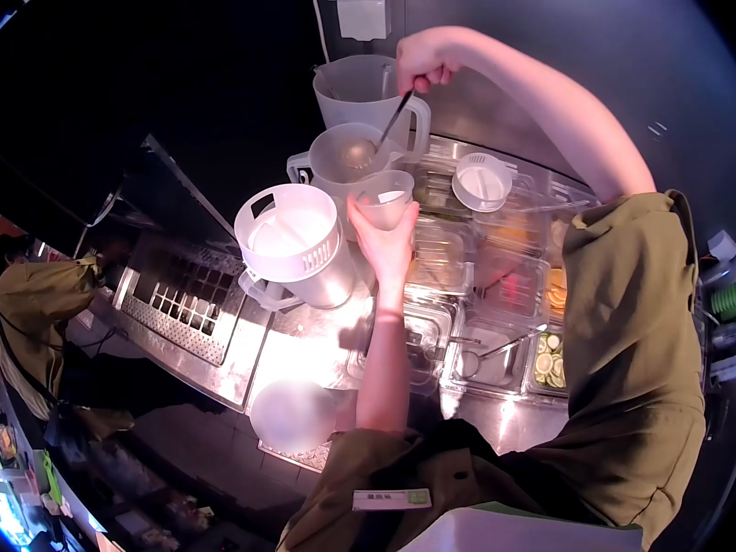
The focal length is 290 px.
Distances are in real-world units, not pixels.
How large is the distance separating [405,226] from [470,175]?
0.337 m

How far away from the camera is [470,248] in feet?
1.846

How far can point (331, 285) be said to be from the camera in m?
0.519

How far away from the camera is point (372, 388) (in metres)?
0.342

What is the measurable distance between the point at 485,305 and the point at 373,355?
30.0cm

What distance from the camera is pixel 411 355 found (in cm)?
51.6

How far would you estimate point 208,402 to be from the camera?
1.030m

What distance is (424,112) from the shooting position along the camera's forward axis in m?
0.411

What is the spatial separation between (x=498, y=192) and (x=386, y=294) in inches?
16.16

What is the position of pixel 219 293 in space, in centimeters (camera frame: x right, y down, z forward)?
(-34.4, 4.0, 59.8)

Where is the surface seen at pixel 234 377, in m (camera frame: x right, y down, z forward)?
(-0.286, 0.219, 0.536)

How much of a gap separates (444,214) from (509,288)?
243 mm

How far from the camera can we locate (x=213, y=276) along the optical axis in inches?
24.19

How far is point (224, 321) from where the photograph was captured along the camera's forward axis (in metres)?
0.577

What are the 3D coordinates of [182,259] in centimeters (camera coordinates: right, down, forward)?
(-49.5, -4.4, 64.4)

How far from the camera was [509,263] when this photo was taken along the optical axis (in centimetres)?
57.5

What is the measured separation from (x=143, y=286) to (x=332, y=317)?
55.4cm
